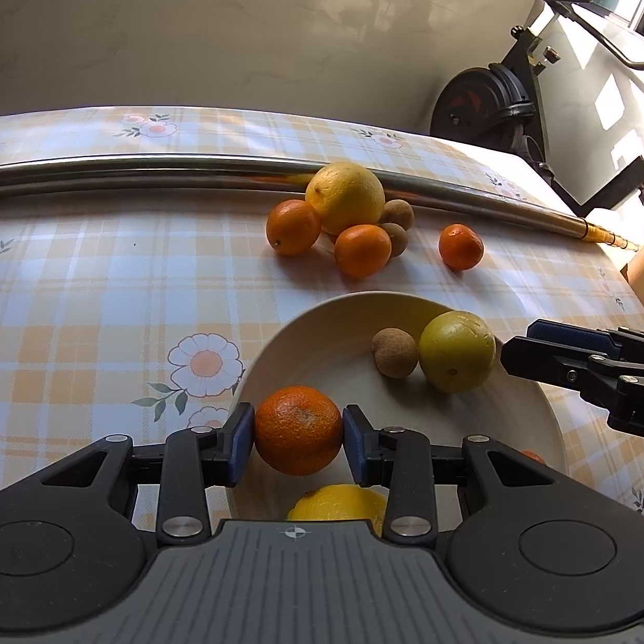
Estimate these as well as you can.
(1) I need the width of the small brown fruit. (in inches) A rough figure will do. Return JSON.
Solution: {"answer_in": 1}
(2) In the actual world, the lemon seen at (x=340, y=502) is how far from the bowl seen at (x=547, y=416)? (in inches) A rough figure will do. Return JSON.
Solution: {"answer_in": 6}
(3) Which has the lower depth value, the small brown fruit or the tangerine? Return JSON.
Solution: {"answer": "tangerine"}
